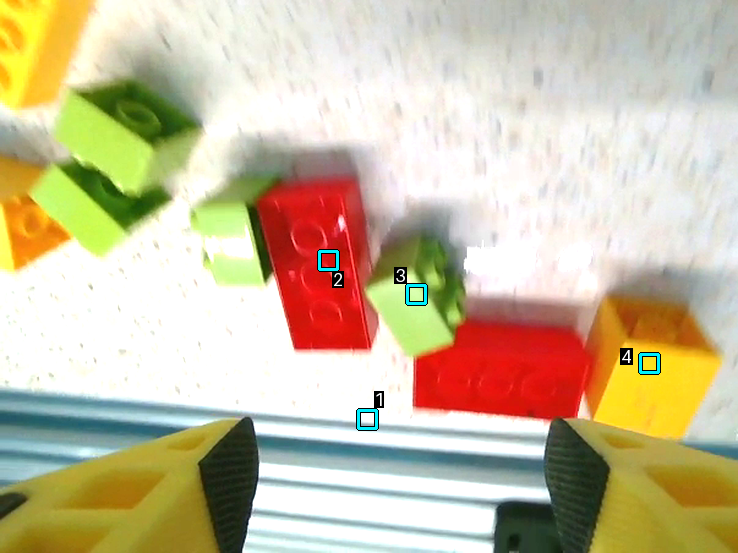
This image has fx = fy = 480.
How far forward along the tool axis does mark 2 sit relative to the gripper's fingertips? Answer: 0.085 m
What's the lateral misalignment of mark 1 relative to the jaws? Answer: left by 0.015 m
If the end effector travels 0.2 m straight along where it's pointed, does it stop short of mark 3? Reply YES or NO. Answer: NO
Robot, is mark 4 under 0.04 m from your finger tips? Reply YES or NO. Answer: NO
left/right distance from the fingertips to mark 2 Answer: left by 0.025 m
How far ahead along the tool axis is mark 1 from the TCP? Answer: 0.110 m
